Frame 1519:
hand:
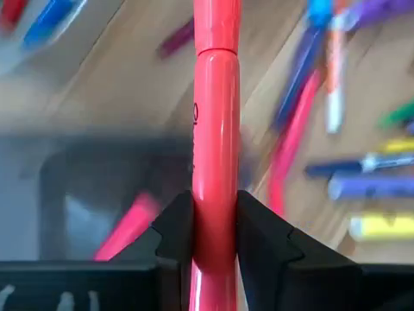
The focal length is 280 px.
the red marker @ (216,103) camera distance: 9.0 cm
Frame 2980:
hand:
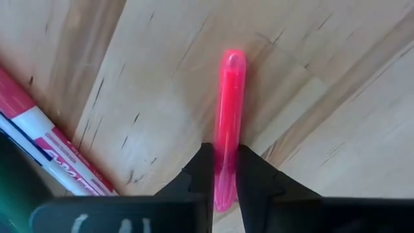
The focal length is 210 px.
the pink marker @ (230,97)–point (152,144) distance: 3.9 cm
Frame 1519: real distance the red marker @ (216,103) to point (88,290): 6.7 cm
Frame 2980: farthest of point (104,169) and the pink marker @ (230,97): Point (104,169)
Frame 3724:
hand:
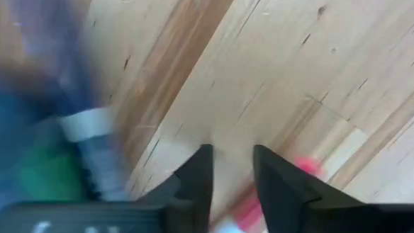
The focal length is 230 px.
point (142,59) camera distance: 8.3 cm
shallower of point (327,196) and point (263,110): Point (327,196)
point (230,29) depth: 8.2 cm
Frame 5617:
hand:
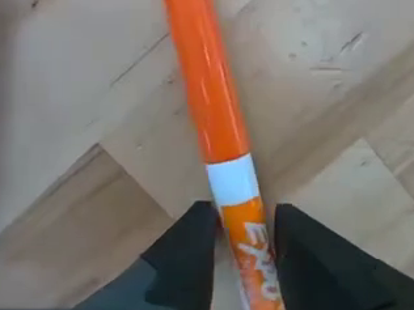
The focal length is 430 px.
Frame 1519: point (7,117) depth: 18.5 cm
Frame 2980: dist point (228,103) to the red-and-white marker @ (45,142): 7.9 cm
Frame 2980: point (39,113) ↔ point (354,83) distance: 12.2 cm
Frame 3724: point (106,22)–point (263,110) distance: 6.6 cm
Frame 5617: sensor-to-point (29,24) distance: 7.8 cm
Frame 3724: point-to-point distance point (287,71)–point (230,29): 2.8 cm
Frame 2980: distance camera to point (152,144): 8.8 cm
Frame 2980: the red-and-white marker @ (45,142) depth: 8.8 cm
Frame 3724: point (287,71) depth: 8.8 cm
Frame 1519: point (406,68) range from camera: 24.5 cm
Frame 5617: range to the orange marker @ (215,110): 8.1 cm
